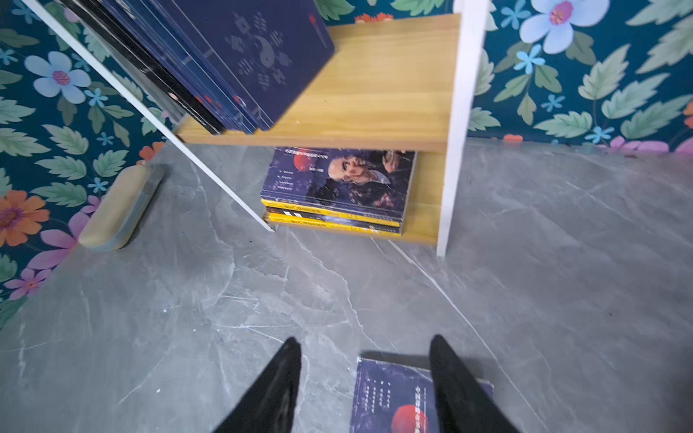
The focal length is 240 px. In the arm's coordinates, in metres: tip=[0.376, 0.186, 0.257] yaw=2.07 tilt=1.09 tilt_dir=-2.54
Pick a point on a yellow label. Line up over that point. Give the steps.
Yellow label: pixel (270, 203)
Spot straight below the gripper: (397, 377)
Offset right in the picture ~ -0.165 m
Offset up in the picture ~ 0.204 m
Picture right, in the arm's axes = (cos(yaw), sin(yaw)) = (cos(2.07), sin(2.07)) = (-0.479, 0.878)
Picture up, in the arm's axes = (-sin(yaw), cos(yaw)) = (-0.878, -0.479)
Move = offset right * picture right + offset up * picture up = -0.165 * (-0.479, 0.878) + 0.204 * (-0.878, -0.479) = (-0.100, -0.243) m
Target = tip + move = (0.376, 0.186) + (-0.100, -0.243) = (0.276, -0.057) m
Distance to move = sqrt((-0.100)**2 + (-0.243)**2) = 0.263 m
Lined up before moving (within 0.02 m)? 0.263 >= 0.02, so no
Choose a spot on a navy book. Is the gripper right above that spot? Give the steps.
Navy book: pixel (263, 46)
Spot straight below the gripper: (397, 377)
Offset right in the picture ~ -0.083 m
Offset up in the picture ~ 0.225 m
Picture right, in the arm's axes = (cos(yaw), sin(yaw)) = (cos(2.07), sin(2.07)) = (-0.479, 0.878)
Picture up, in the arm's axes = (-sin(yaw), cos(yaw)) = (-0.878, -0.479)
Move = offset right * picture right + offset up * picture up = -0.083 * (-0.479, 0.878) + 0.225 * (-0.878, -0.479) = (-0.158, -0.181) m
Target = tip + move = (0.376, 0.186) + (-0.158, -0.181) = (0.218, 0.005) m
Distance to move = sqrt((-0.158)**2 + (-0.181)**2) = 0.240 m
Lined up (within 0.02 m)? 0.240 >= 0.02, so no
